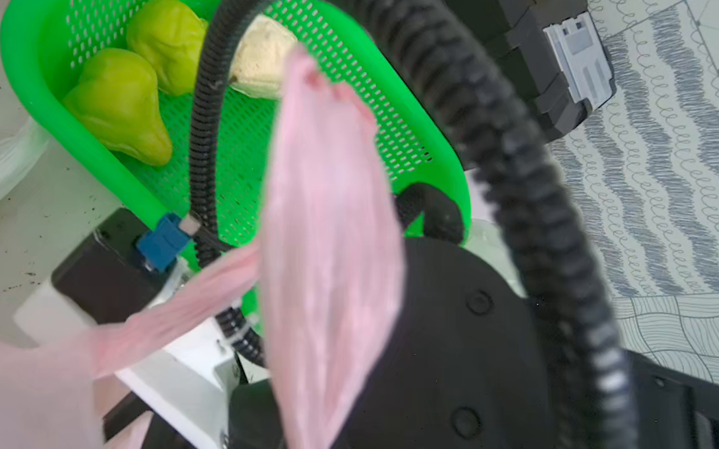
So how far away from us is the spot at pixel (588, 62) in this picture in mm? Digits only.

502

What's the as-the-crow-flies distance from the spot at pixel (0, 184) to the spot at pixel (686, 194) in mm? Digits only.

755

Tell me how far into the scene the spot at pixel (0, 184) sits, measured from the camera. Measure in mm. Digits only.

263

Could you tell me how far apart the spot at pixel (77, 34) and the spot at pixel (113, 175) really are in mm? Digits only.

114

